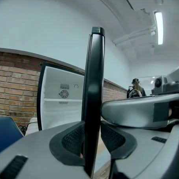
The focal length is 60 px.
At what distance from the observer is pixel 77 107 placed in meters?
0.649

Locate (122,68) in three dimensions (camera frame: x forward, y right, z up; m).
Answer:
(1.847, 1.129, 0.749)

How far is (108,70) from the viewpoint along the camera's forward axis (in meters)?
1.273

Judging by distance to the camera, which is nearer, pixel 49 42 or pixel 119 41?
pixel 49 42

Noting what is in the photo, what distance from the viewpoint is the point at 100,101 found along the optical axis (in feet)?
0.349

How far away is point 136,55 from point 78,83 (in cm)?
311.2

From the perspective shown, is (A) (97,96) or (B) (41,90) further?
(B) (41,90)

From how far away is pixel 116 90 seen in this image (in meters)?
1.804

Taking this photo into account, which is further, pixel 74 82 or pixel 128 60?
pixel 128 60

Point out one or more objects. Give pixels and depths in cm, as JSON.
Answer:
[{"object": "fridge door", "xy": [94, 76], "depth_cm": 10.9}]

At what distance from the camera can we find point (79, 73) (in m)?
0.431

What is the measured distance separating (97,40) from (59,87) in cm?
52.0

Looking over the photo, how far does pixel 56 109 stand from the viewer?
1.680 ft

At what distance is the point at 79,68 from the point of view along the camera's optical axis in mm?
818

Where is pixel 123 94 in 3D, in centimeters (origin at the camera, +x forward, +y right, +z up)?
(224.8, 140.0, -19.2)

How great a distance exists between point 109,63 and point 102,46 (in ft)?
4.640

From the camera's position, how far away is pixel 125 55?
2259mm

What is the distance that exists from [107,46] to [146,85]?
401.7cm
